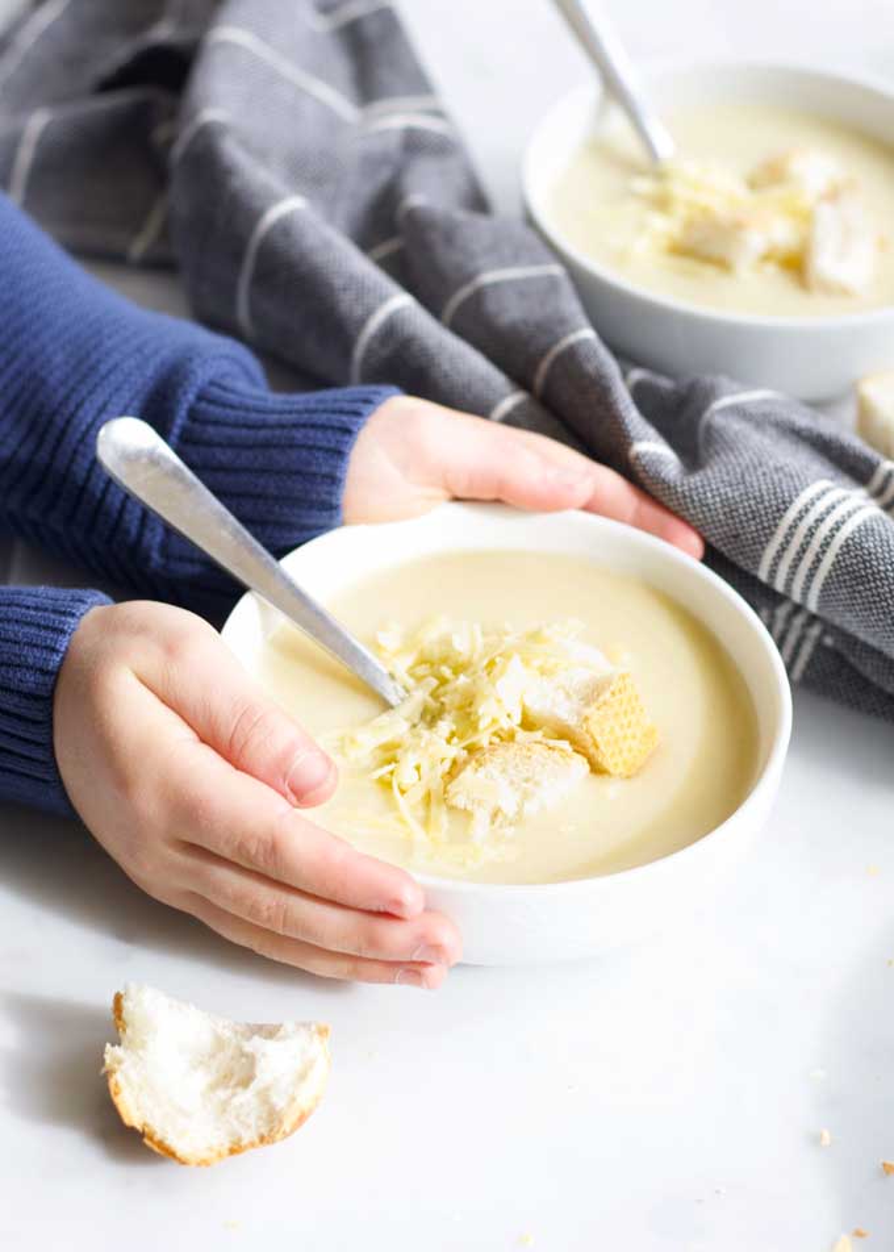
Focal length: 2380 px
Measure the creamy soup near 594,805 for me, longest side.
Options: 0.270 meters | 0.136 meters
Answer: 0.136 meters
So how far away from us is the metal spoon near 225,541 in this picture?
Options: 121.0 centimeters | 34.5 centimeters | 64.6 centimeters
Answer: 64.6 centimeters
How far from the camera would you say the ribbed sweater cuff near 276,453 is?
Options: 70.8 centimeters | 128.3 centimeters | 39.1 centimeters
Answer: 70.8 centimeters
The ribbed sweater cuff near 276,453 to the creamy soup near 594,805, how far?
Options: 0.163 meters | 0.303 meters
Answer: 0.163 meters
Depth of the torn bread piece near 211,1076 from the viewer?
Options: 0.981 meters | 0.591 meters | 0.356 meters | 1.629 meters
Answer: 0.591 meters
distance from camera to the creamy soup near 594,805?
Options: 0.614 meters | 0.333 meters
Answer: 0.614 meters
